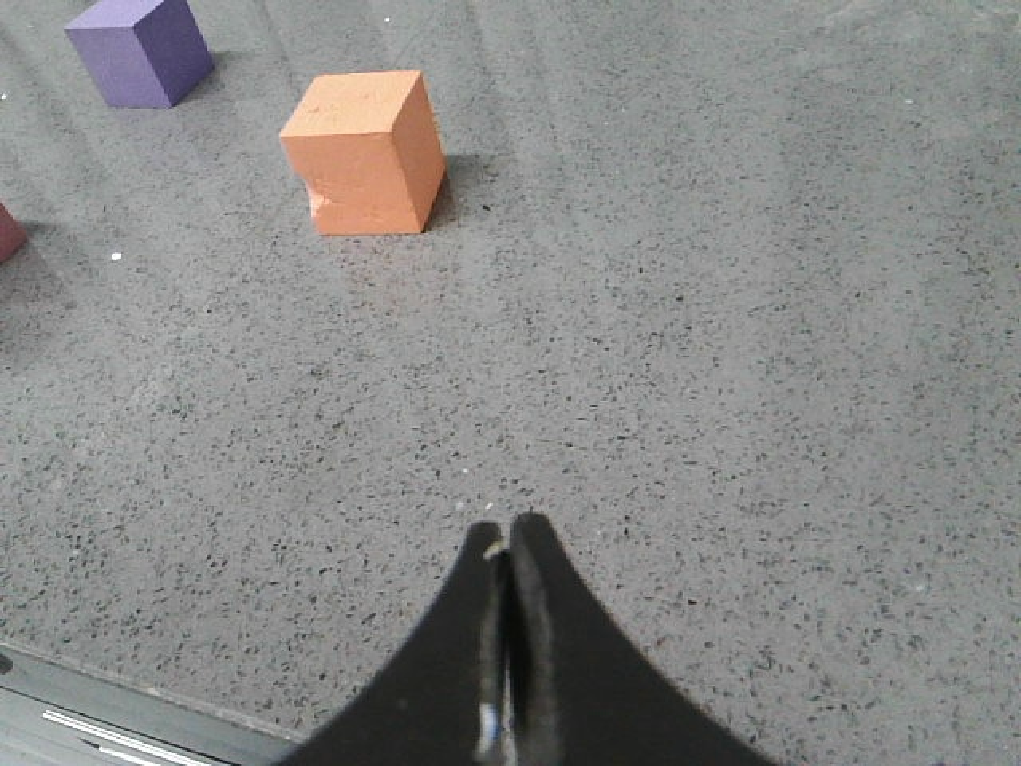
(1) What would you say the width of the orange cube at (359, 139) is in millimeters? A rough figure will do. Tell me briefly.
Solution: Maybe 85 millimetres.
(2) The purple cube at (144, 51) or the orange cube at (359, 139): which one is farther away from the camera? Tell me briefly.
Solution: Farther: the purple cube
